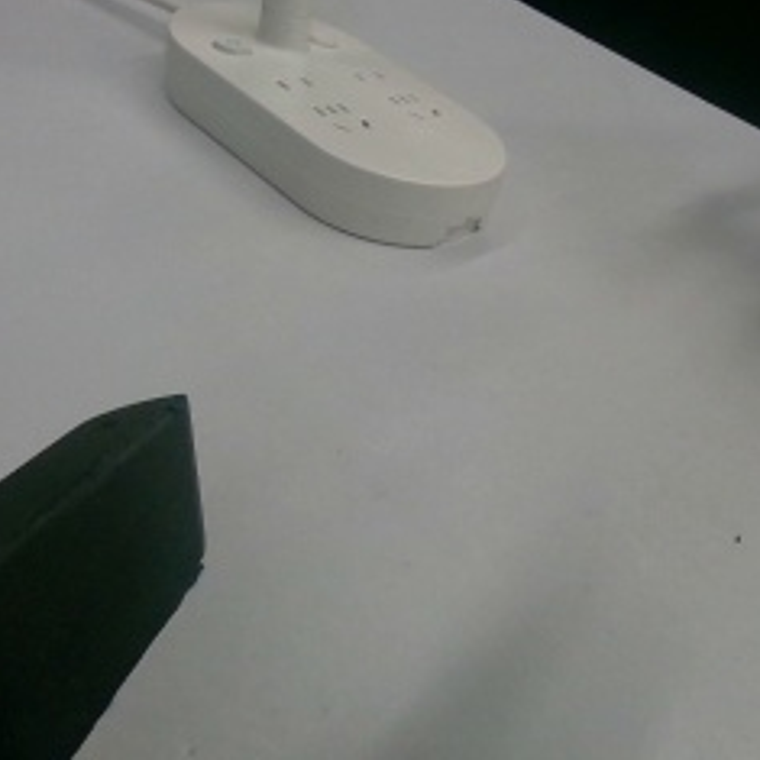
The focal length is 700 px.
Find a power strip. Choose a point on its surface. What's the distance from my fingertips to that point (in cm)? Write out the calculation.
Where the fingertips would meet: at (535, 419), depth ~ 11.4 cm
Power strip: at (383, 156), depth ~ 27.5 cm
Forward = object depth - fingertip depth = 27.5 - 11.4 = 16.1 cm
Right of the fingertips ~ -4.6 cm
Down from the fingertips ~ -9.2 cm
Total distance = sqrt(forward**2 + right**2 + down**2) = sqrt(16.1**2 + (-4.6)**2 + (-9.2)**2) = 19.1 cm
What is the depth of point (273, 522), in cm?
18.1
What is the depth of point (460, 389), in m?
0.24
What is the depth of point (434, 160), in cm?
28.6
